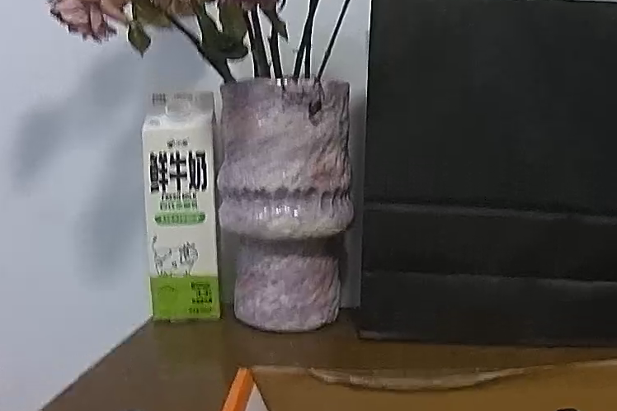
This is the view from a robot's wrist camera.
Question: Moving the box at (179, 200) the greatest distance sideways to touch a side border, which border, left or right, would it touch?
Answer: right

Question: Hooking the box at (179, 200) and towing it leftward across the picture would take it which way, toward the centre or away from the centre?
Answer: away from the centre

